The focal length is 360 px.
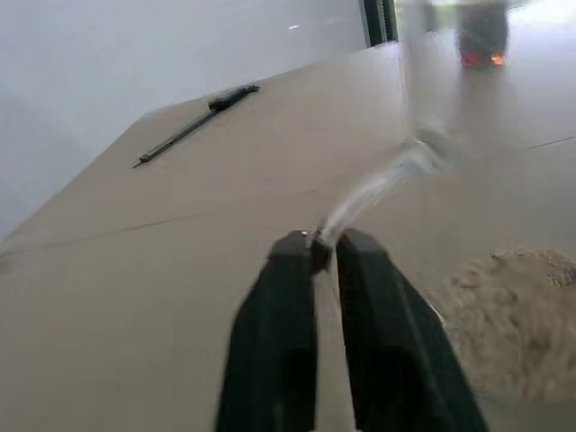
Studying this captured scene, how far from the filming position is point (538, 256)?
0.139 meters

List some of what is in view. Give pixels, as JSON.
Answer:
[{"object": "clear handle", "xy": [378, 184]}]

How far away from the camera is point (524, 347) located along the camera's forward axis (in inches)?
4.56

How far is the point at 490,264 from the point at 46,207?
446 mm

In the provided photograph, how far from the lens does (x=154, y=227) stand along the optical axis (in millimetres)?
276

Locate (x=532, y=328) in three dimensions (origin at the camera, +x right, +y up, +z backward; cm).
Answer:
(8.1, -3.8, -11.9)

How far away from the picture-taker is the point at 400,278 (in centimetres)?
7.2

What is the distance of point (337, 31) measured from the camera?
2.704 feet

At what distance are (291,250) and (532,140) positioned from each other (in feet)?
0.717

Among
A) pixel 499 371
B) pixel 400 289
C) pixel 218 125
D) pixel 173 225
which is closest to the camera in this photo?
pixel 400 289

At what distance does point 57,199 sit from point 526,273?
1.506 ft

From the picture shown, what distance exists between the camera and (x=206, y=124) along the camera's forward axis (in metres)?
0.484

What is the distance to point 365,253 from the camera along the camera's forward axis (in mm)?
79

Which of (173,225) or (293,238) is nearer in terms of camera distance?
(293,238)

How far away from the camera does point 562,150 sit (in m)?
0.211

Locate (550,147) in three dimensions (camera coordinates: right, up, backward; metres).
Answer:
(0.158, 0.043, -0.217)

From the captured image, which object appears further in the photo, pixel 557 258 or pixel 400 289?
pixel 557 258
